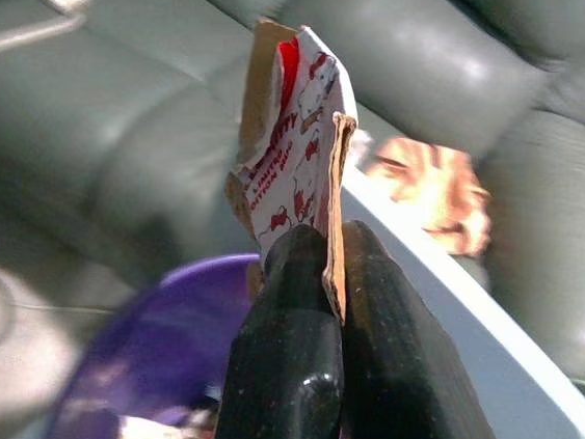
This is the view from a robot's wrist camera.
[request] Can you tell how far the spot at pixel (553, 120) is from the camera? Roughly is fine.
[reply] 88cm
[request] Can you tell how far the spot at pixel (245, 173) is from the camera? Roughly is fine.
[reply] 19cm
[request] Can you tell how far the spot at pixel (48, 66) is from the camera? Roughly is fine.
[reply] 54cm
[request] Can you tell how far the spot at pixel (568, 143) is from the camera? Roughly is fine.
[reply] 84cm
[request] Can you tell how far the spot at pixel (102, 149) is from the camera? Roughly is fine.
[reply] 54cm
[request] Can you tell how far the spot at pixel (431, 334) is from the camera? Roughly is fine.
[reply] 6cm
